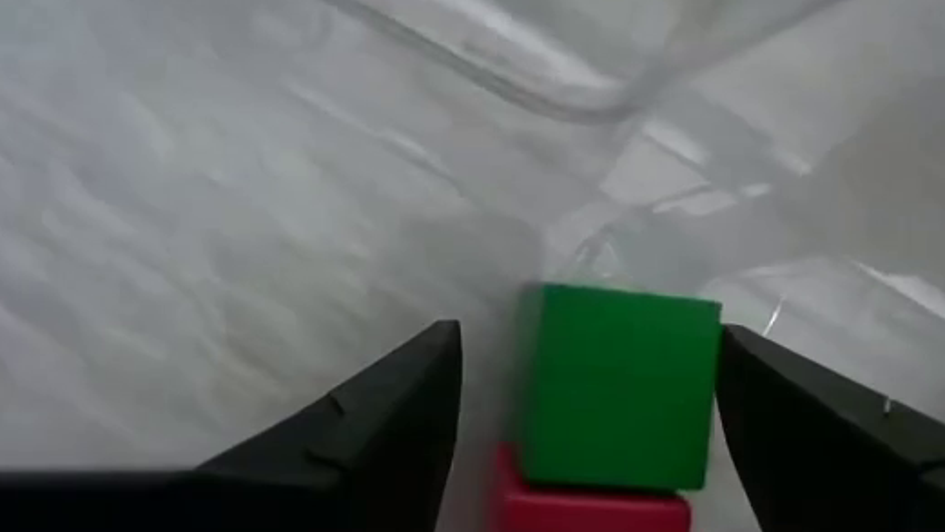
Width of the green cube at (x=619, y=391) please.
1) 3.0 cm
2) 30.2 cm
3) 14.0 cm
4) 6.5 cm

1) 3.0 cm

